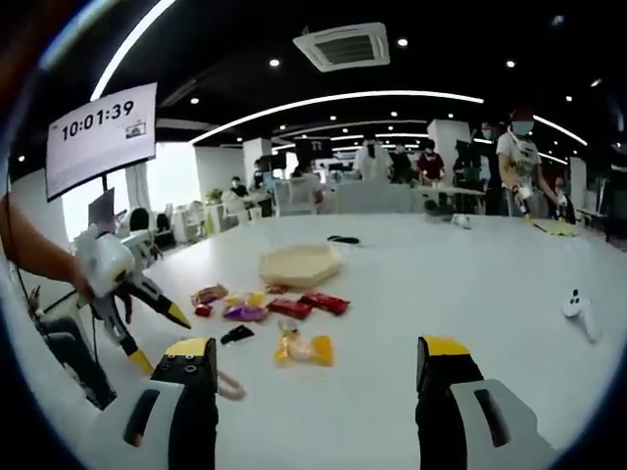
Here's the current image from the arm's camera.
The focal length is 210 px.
What's the camera's distance to the surface at column 318, row 350, in m? Answer in JSON. -> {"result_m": 0.24}
Depth estimate for the surface at column 142, row 242, please. Report lengths in m. Answer in JSON. -> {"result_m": 1.73}
In the actual world, the surface at column 360, row 220 is how far from the surface at column 441, row 165, in m? Answer in JSON. -> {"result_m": 3.67}
Find the depth of the surface at column 441, row 165. Report lengths in m. Answer in JSON. -> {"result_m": 3.44}
Is the separation between the surface at column 381, row 134 and the camera under 2 m? Answer in JSON. -> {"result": false}
